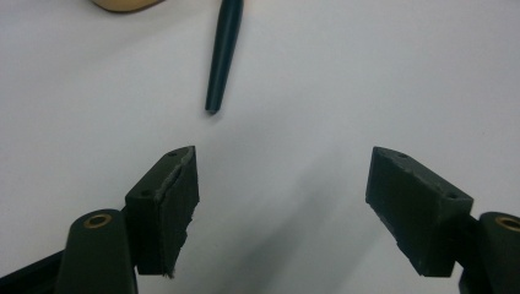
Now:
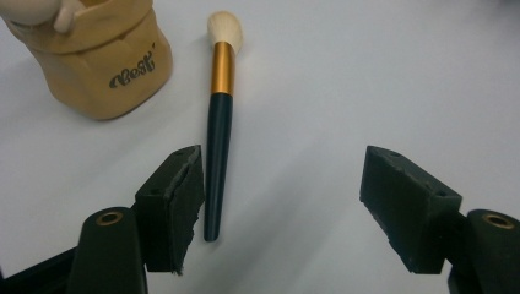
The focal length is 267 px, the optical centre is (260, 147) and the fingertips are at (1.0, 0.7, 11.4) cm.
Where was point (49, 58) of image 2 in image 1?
out of view
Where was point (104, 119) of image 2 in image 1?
[118, 9]
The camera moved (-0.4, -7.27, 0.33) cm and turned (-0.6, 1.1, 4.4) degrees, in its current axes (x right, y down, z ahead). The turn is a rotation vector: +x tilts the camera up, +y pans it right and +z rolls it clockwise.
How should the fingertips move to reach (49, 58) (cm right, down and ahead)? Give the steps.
Same point in image 1: out of view, so can't triangulate
Estimated depth ≈ 14.2 cm
Right of the camera = (x - centre x) · depth / focal length = (49 - 260) · 14.2 / 267 = -11.2 cm
Down from the camera = (y - centre y) · depth / focal length = (58 - 147) · 14.2 / 267 = -4.7 cm
From the fingertips = (right, down, depth) - fingertips = (-11.2, -4.7, 14.2) - (1.0, 0.7, 11.4) = (-12.2, -5.4, 2.8) cm
Between the fingers? no
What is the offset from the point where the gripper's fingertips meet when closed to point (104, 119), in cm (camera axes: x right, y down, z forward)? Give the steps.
Same point in image 1: (118, 9)
Lens distortion: small
Without the rotation = (118, 9) rotated by (0.6, -1.1, -4.4) degrees = (100, 16)
Disparity in y = 16 - 119 = -103 px
Pixels from centre = 16 - 147 = -131 px
Depth = (focal length · move down - pixels from centre · move ahead) / disparity = (267 · (-7.27) - (-131) · 0.33) / (-103) = (-1941.09 - (-43.23)) / (-103) = -1897.86 / (-103) = 18.4 cm
Right of the camera = (x - centre x) · depth / focal length = (104 - 260) · 18.4 / 267 = -10.8 cm
Down from the camera = (y - centre y) · depth / focal length = (119 - 147) · 18.4 / 267 = -1.9 cm
From the fingertips = (right, down, depth) - fingertips = (-10.8, -1.9, 18.4) - (1.0, 0.7, 11.4) = (-11.8, -2.6, 7.0) cm
Between the fingers? no
